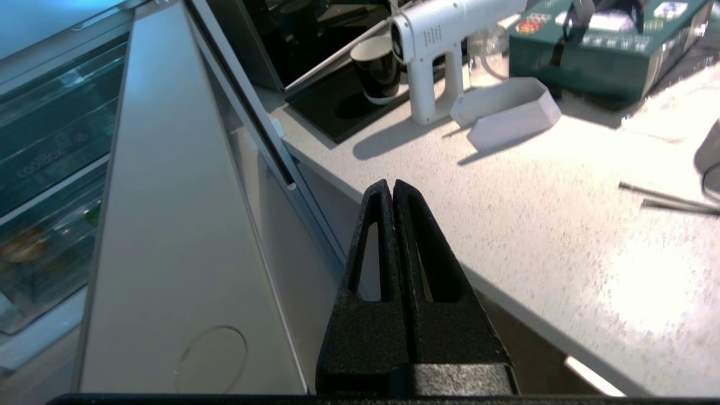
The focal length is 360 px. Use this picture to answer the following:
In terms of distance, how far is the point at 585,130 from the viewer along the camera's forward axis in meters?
0.579

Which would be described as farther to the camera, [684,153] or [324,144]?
[324,144]

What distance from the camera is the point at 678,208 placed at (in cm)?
45.8

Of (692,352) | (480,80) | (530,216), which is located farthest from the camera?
(480,80)

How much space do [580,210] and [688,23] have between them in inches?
15.13

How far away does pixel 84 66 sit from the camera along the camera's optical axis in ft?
1.792

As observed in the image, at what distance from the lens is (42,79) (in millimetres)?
520

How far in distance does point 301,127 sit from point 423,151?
29.0 centimetres

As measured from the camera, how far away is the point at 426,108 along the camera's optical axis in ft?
2.169

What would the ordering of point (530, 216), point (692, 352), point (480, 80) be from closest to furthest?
point (692, 352)
point (530, 216)
point (480, 80)

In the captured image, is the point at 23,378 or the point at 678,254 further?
the point at 23,378

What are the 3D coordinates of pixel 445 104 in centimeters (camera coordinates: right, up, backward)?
(16.0, 18.6, -69.1)

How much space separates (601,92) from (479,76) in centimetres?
20.2

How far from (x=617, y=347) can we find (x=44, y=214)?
2.652ft

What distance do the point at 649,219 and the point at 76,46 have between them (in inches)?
31.14

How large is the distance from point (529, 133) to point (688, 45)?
328 millimetres

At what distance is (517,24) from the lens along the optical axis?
0.660 meters

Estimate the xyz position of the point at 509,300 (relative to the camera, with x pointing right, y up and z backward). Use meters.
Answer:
(0.176, -0.115, -0.432)

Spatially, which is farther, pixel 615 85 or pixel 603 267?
pixel 615 85

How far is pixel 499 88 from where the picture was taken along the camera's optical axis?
1.991ft

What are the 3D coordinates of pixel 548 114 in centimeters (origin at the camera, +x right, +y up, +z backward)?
(30.0, 14.2, -58.4)

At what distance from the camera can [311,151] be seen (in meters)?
0.720

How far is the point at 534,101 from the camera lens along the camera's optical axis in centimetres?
56.4
